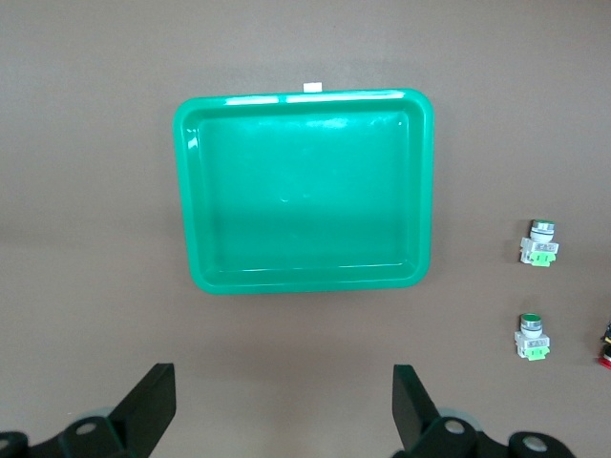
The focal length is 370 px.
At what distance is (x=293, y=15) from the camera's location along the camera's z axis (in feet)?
1.517

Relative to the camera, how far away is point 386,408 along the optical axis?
0.599 metres

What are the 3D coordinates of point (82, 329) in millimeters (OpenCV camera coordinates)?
(-348, 149, 565)

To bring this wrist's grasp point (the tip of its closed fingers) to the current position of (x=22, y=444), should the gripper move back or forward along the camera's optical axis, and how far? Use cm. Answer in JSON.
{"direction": "back", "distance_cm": 6.8}

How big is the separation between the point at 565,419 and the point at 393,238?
17.05 inches

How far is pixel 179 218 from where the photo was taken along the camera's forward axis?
524mm

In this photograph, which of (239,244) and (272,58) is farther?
(239,244)

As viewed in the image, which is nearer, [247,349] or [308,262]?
[308,262]

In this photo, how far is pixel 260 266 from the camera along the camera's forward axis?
539 millimetres

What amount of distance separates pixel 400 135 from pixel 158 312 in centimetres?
43.5

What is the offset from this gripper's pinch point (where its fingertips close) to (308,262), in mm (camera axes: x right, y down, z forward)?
(11, -19, 373)

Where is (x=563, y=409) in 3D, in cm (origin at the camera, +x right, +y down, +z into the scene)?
(41.8, 29.0, 60.1)

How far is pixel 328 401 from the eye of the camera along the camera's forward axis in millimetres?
595

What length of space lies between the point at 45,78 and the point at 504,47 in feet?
1.959

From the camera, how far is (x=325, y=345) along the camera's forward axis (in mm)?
571

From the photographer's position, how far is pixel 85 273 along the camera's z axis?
54.3 cm

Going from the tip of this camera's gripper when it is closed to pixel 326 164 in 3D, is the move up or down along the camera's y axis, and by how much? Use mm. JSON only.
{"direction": "up", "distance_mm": 156}

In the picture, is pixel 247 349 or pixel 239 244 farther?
pixel 247 349

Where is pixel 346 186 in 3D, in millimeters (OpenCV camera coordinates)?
(52, -64, 512)

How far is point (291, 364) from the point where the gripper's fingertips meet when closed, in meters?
0.438

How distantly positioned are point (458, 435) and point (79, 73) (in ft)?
1.877

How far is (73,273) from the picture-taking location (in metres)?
0.543

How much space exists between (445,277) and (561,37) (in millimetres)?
346

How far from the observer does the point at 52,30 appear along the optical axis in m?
0.466

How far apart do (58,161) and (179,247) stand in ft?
0.657
